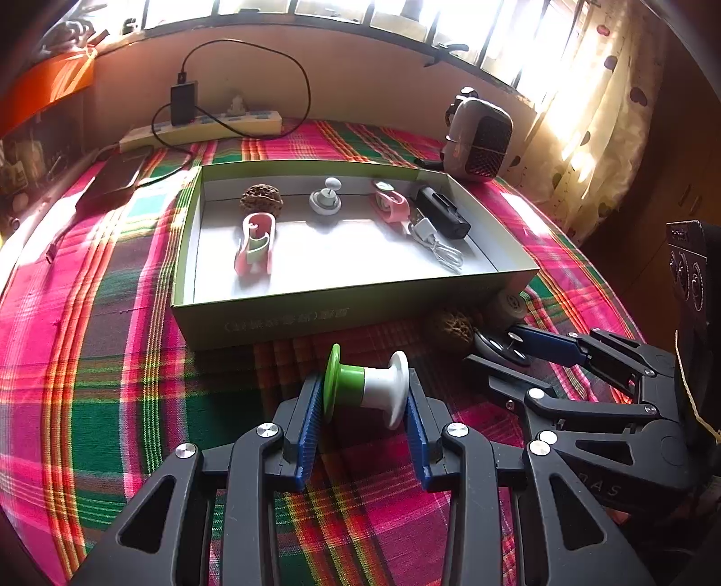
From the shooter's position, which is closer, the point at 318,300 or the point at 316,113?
the point at 318,300

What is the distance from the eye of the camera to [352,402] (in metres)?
0.106

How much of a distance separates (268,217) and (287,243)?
2.3cm

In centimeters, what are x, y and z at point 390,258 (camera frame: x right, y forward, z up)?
(2.2, 20.1, 3.6)

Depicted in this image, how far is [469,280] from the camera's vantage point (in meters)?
0.155

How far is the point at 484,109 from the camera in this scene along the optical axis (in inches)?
11.12

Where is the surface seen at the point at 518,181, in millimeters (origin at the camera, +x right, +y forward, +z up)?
(476, 677, 375)

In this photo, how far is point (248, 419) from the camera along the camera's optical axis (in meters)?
0.110

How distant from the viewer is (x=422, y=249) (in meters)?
0.219

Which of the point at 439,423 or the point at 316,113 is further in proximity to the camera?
the point at 316,113

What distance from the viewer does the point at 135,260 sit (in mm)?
147

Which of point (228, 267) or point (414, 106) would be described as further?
point (414, 106)

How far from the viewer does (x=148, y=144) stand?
0.255m

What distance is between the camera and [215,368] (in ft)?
0.392

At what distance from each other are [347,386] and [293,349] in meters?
0.044

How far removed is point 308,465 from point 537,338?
155mm

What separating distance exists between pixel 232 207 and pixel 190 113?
0.262 m
